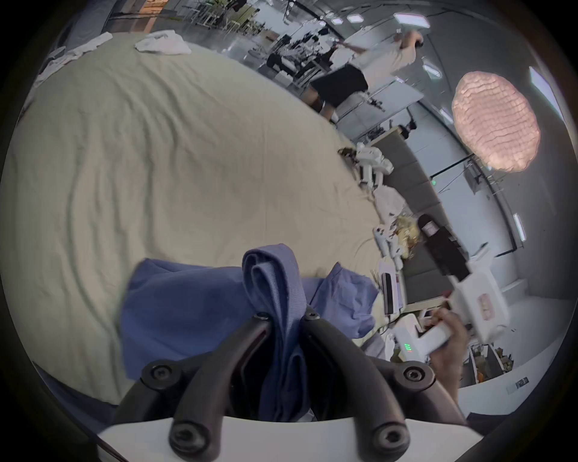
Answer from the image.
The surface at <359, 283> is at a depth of 34.8 cm.
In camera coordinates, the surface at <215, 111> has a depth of 30.6 cm.
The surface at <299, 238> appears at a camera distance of 33.4 cm.
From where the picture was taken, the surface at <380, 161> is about 72.6 cm away.
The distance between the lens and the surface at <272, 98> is 54.6 cm.
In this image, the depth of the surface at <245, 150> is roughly 32.4 cm.
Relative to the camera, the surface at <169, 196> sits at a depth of 19.0 cm.
